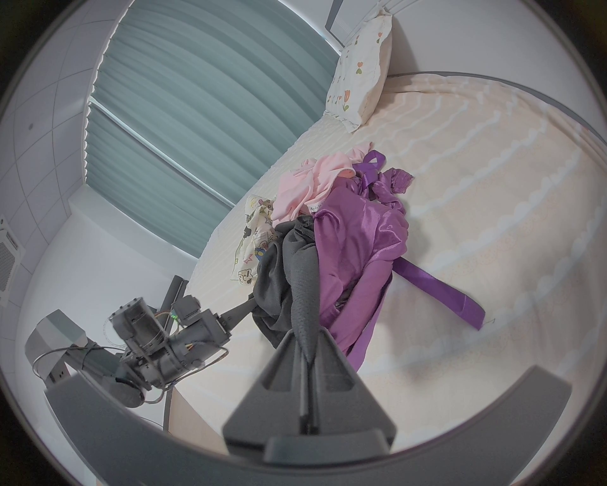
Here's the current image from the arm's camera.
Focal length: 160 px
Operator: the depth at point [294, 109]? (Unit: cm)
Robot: 113.2 cm
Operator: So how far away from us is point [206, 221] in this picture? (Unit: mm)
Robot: 2069 mm
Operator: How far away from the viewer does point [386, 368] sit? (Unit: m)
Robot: 0.127 m
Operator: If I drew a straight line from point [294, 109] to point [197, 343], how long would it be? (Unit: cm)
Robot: 158.4 cm
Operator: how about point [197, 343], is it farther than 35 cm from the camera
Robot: Nope
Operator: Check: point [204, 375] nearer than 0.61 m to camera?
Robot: Yep
